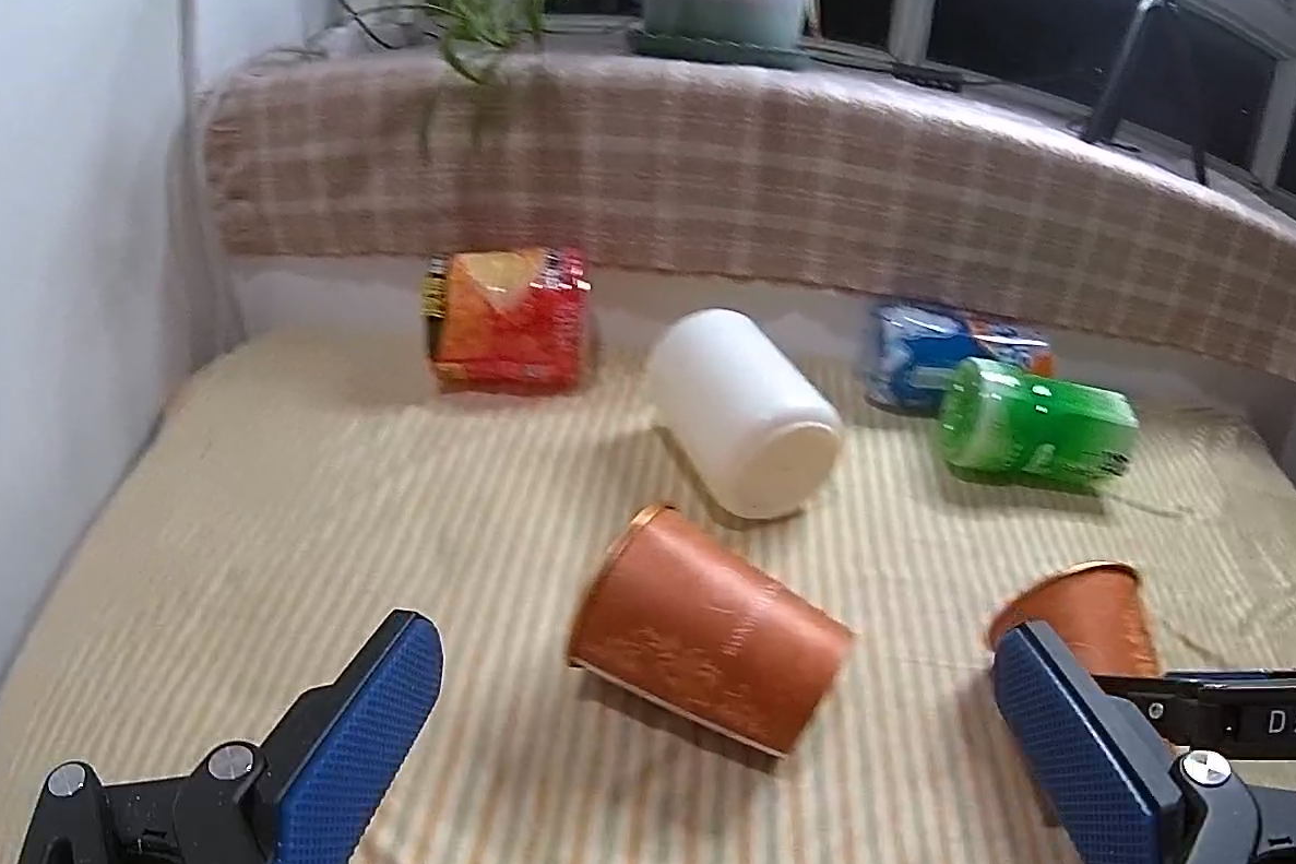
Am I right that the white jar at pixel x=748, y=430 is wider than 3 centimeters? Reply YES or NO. YES.
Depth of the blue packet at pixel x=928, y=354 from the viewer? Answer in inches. I'd estimate 16.0 inches.
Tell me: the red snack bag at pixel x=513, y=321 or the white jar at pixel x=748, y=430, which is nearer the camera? The white jar is the nearer one.
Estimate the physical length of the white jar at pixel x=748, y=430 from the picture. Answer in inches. Maybe 4.6 inches.
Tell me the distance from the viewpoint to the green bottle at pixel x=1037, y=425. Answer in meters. Roughly 0.358 meters from the viewpoint.
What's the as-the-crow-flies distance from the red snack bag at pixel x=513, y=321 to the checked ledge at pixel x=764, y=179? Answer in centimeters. It's about 17.5 centimeters.
